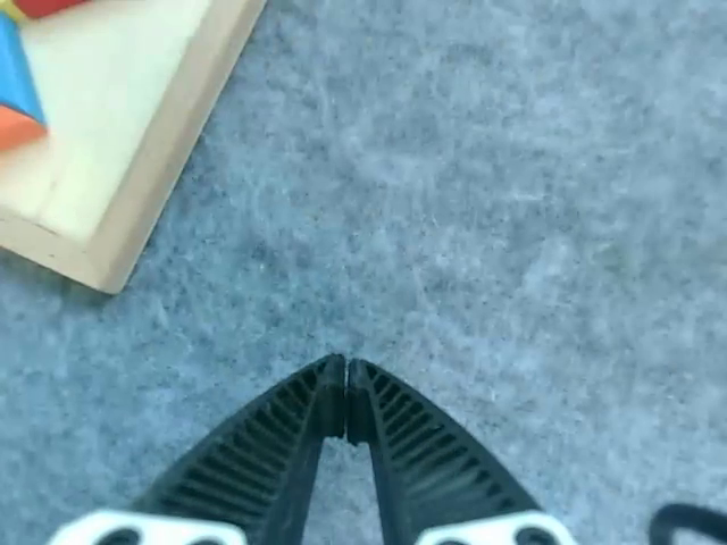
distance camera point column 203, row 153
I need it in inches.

5.6 inches

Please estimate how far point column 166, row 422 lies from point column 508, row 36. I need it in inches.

5.5 inches

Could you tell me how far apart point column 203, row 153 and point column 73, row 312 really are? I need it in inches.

2.2 inches

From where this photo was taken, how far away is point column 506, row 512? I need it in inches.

3.1 inches

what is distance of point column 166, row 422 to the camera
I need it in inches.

5.2 inches

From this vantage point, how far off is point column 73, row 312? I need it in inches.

5.4 inches

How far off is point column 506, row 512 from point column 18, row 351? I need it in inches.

5.1 inches

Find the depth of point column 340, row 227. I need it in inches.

5.4 inches

